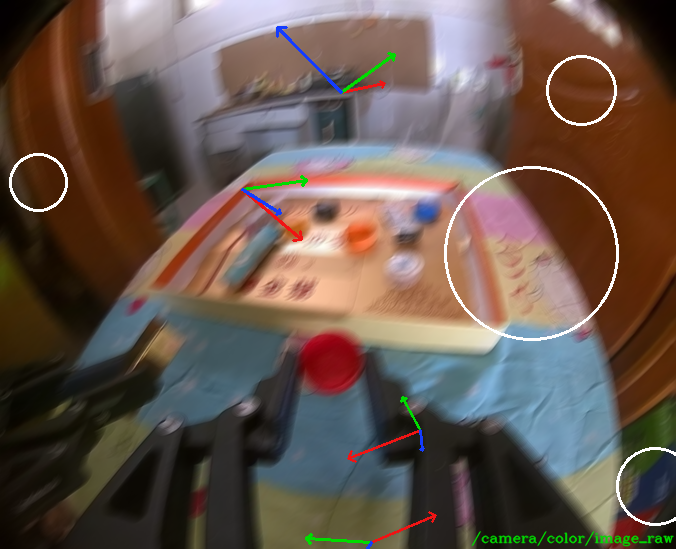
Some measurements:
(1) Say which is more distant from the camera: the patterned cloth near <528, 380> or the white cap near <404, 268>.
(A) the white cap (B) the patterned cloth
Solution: A
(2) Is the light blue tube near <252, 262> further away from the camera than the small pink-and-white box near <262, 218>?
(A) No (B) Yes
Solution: A
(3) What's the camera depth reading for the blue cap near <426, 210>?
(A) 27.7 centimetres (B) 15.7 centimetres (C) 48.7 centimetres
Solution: A
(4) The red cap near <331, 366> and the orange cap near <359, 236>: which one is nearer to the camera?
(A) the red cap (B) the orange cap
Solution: A
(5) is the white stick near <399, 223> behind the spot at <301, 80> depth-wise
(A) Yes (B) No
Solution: B
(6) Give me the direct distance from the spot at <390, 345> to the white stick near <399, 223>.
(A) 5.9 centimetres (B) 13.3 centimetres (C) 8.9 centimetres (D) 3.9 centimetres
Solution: B
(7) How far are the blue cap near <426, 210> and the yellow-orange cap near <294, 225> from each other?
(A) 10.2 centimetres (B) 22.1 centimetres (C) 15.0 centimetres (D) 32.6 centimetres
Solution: C
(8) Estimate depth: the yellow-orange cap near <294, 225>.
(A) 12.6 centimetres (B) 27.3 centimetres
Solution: B
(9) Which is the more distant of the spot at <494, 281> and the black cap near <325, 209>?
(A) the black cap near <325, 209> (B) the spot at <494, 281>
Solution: A
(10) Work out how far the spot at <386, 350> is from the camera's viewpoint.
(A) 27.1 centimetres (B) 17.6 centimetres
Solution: B
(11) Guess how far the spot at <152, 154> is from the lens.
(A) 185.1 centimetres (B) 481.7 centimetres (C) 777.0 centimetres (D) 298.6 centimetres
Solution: A
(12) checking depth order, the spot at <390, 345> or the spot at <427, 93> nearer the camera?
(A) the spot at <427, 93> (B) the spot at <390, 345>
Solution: B
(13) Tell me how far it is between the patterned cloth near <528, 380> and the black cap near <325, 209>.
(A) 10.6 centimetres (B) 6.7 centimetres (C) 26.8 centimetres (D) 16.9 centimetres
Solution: C
